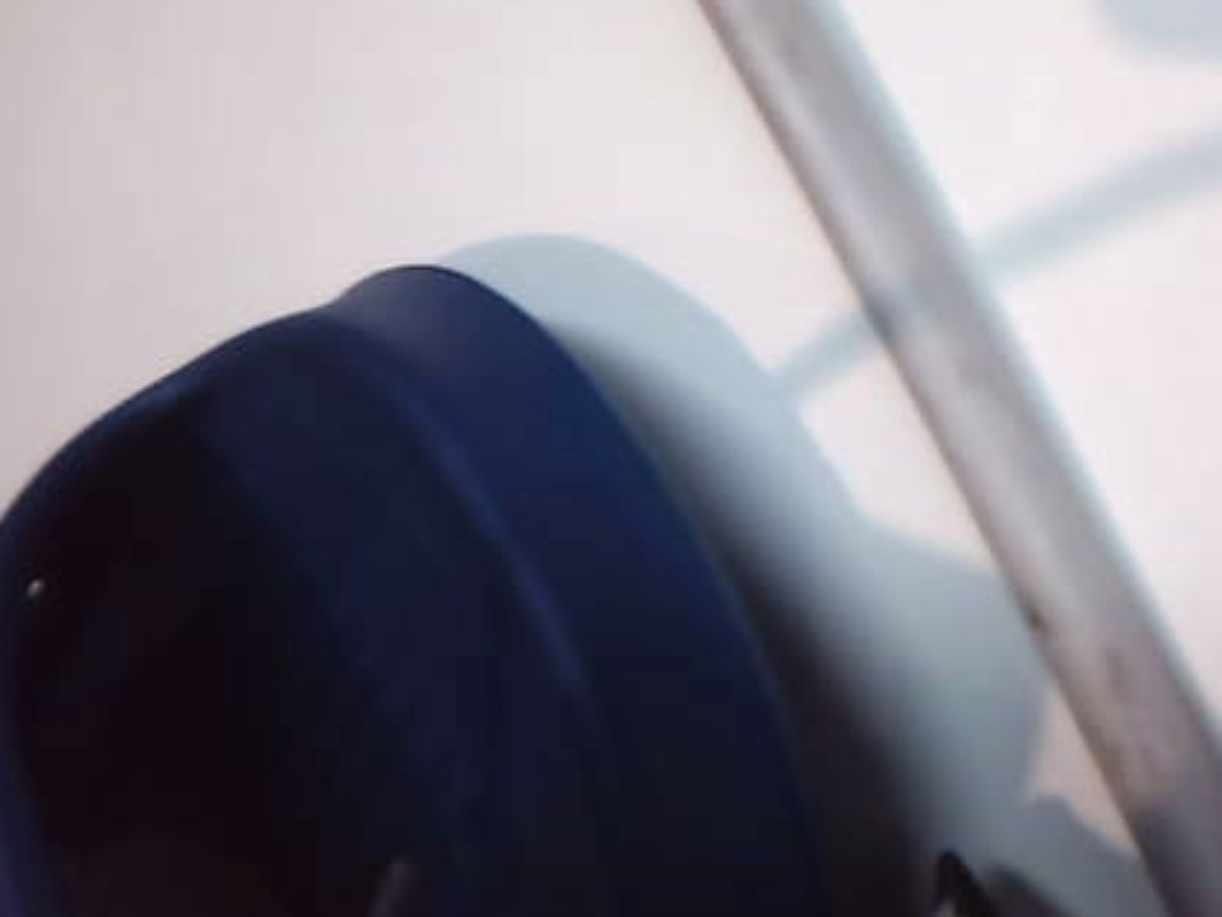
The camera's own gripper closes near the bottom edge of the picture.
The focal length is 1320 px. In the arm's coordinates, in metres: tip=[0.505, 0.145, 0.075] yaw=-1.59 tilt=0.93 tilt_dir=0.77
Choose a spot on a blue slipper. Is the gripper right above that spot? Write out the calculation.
Blue slipper: pixel (433, 636)
Going straight down, the gripper lands at: (695, 880)
Offset right in the image ≈ -0.036 m
Offset up in the image ≈ 0.013 m
Image right, in the arm's axes = (cos(yaw), sin(yaw)) = (cos(-1.59), sin(-1.59)) = (-0.019, -1.000)
Image up, in the arm's axes = (-sin(yaw), cos(yaw)) = (1.000, -0.019)
Move = offset right × image right + offset up × image up = -0.036 × (-0.019, -1.000) + 0.013 × (1.000, -0.019) = (0.014, 0.036) m
New position = tip + move = (0.505, 0.145) + (0.014, 0.036) = (0.519, 0.181) m
Length of the move = √(0.014² + 0.036²) = 0.039 m
Lined up (within 0.02 m)? 0.039 ≥ 0.02, so no
